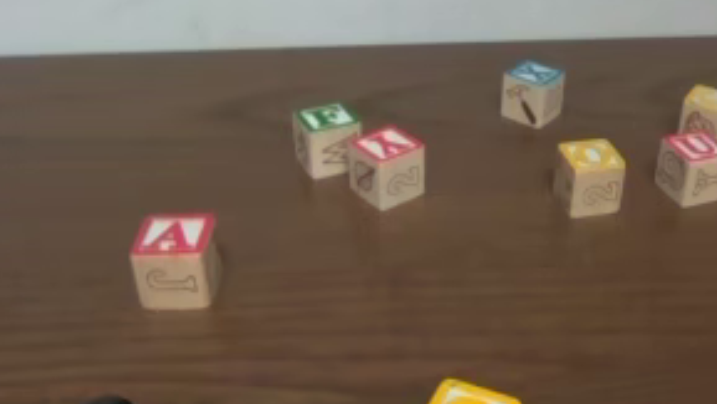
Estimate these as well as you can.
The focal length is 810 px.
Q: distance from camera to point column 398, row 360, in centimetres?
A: ~34.3 centimetres.
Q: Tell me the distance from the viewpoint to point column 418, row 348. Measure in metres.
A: ~0.347 metres.
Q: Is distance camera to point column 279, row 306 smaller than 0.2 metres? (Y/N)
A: N.
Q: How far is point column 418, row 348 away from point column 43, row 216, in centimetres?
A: ~21.3 centimetres.
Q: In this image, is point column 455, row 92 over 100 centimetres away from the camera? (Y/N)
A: N.
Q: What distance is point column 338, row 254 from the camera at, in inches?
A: ~16.0 inches.
